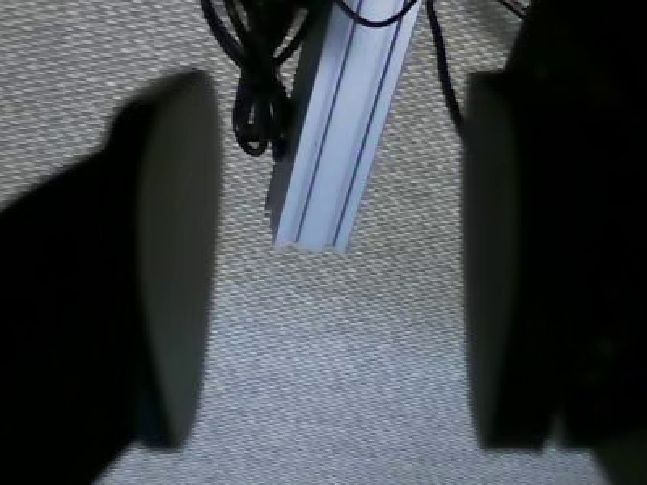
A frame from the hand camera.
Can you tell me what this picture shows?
Between two dark, blurry gripper fingers, a silvery metal bar and some black cables can be seen against a light, woven-looking surface.

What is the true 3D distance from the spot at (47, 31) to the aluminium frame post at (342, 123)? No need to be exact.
~0.22 meters

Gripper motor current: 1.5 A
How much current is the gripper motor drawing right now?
The gripper motor is drawing 1.5 A.

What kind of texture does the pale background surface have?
It has a fine, woven-looking texture.

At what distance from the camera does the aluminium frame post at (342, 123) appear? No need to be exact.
~0.55 meters

